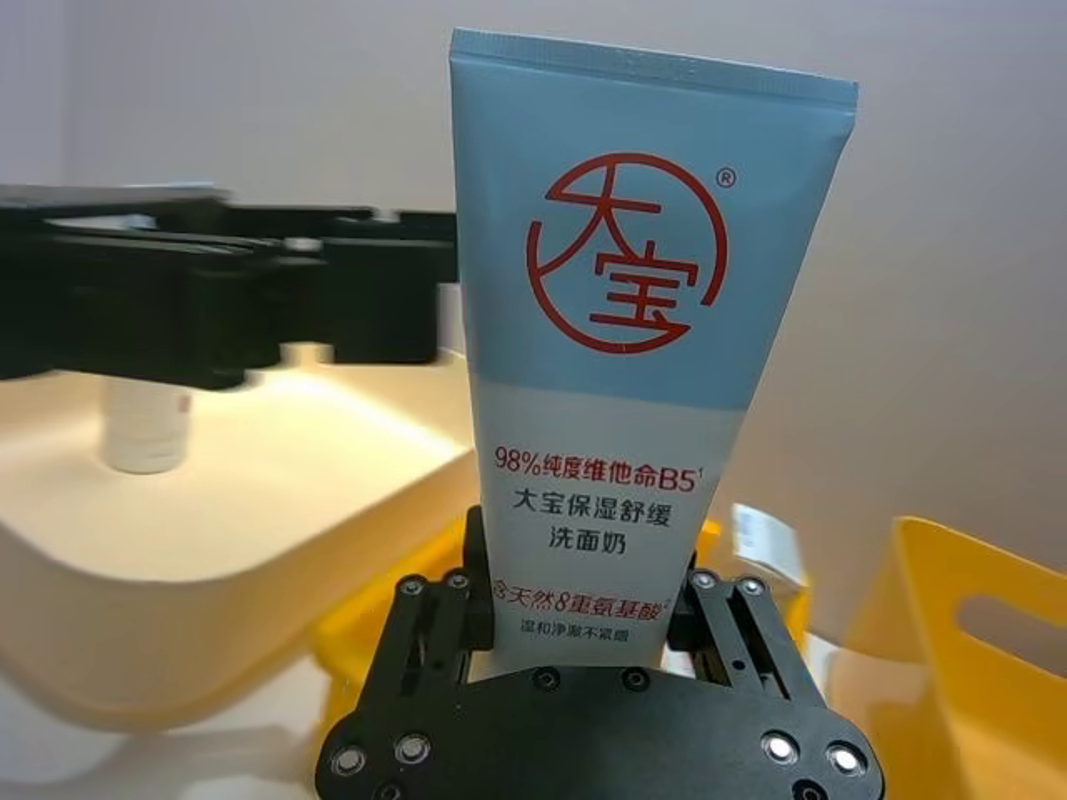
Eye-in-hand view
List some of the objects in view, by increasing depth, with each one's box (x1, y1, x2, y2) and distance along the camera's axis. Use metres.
- yellow plastic basket: [829, 518, 1067, 800], 0.227 m
- beige plastic bin: [0, 348, 477, 728], 0.228 m
- yellow plastic basket: [313, 520, 809, 742], 0.239 m
- white bottle: [102, 378, 192, 475], 0.391 m

